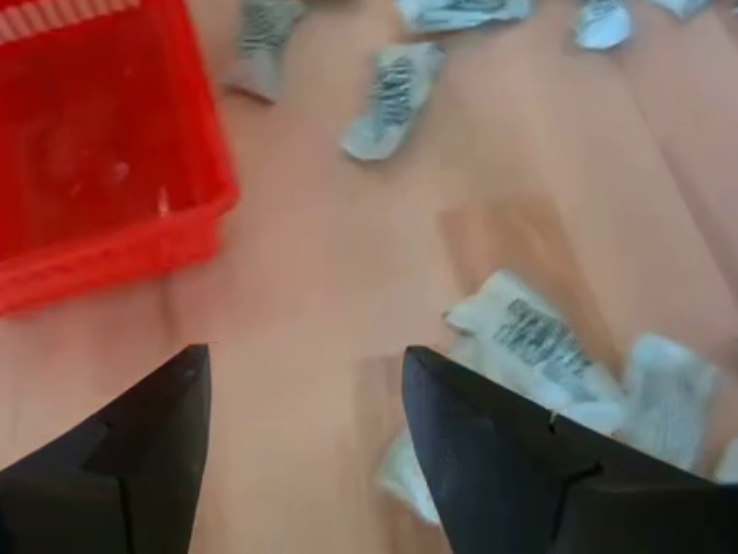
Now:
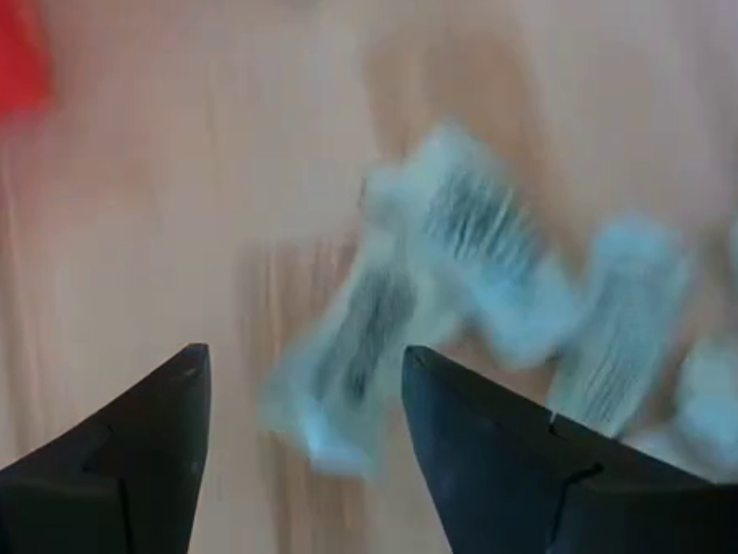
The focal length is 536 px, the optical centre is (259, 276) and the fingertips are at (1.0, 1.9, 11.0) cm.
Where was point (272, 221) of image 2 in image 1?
[376, 340]
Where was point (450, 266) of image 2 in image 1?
[518, 366]
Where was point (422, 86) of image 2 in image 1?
[484, 242]
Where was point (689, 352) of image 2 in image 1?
[725, 441]
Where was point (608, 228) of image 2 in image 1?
[641, 340]
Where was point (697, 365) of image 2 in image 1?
[733, 449]
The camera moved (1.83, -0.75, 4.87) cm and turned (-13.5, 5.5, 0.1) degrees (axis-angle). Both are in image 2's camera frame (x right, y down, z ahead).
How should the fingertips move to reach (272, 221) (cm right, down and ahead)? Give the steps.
In image 1: (376, 340)
Lens distortion: small
With the camera's turn undone = (376, 340) rotated by (13.5, -5.5, -0.1) degrees = (323, 213)
Disparity in x = 323 - 272 = 51 px
Pixels from centre = 323 - 259 = 64 px
Depth = (focal length * move right - pixels from centre * move ahead) / disparity = (536 * 1.83 - 64 * 4.87) / 51 = (980.88 - 311.68) / 51 = 669.2 / 51 = 13.1 cm
Right of the camera = (x - centre x) * depth / focal length = (272 - 259) * 13.1 / 536 = 0.3 cm
Down from the camera = (y - centre y) * depth / focal length = (221 - 276) * 13.1 / 536 = -1.3 cm
Offset = (right, down, depth) - fingertips = (0.3, -1.3, 13.1) - (1.0, 1.9, 11.0) = (-0.7, -3.2, 2.1) cm
Would closing now pinch that exact spot? no
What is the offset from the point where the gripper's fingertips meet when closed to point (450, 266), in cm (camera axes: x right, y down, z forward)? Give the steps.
In image 1: (518, 366)
Lens distortion: small, but there's too little parallax to triangulate reliably
Depth ~ 12.3 cm
Right of the camera = (x - centre x) * depth / focal length = (450 - 259) * 12.3 / 536 = 4.4 cm
Down from the camera = (y - centre y) * depth / focal length = (266 - 276) * 12.3 / 536 = -0.2 cm
Offset = (right, down, depth) - fingertips = (4.4, -0.2, 12.3) - (1.0, 1.9, 11.0) = (3.4, -2.1, 1.3) cm
Would closing now pinch that exact spot? no
